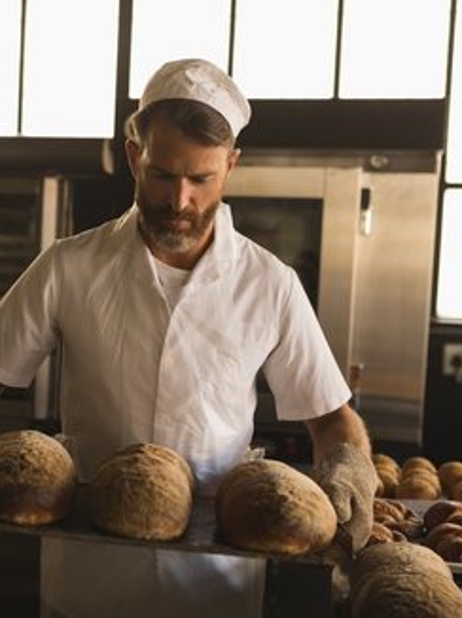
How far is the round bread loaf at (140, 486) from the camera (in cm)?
124.6
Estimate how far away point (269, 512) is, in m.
1.226
